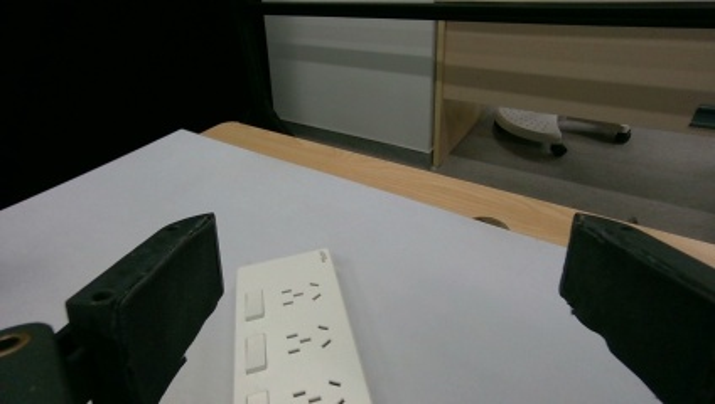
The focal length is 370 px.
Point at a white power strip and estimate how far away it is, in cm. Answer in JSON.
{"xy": [299, 366], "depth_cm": 24.7}
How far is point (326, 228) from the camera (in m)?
0.403
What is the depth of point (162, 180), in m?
0.520
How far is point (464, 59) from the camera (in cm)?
136.9
